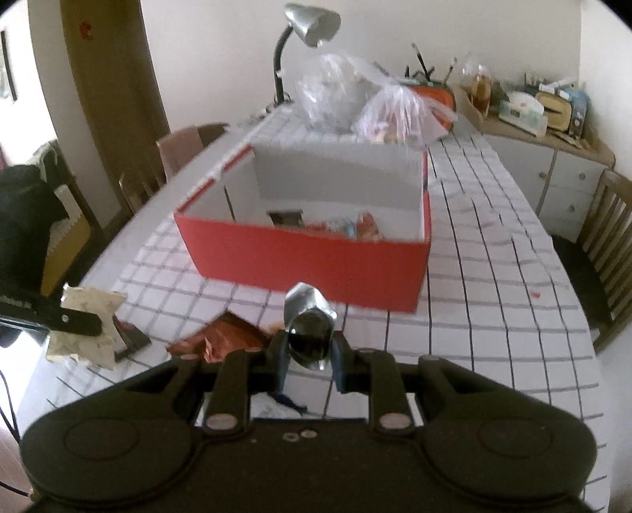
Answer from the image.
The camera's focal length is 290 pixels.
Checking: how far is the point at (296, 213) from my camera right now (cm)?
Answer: 40.2 centimeters or so.
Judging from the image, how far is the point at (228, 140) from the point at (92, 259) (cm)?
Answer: I get 159.0 centimeters.
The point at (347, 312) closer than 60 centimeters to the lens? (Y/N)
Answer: Y
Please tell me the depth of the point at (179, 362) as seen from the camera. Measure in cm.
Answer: Maybe 8.3 centimeters.
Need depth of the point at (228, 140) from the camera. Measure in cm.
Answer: That's 79.2 centimeters.
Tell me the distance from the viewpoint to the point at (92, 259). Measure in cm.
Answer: The point at (92, 259) sits about 166.3 centimeters away.
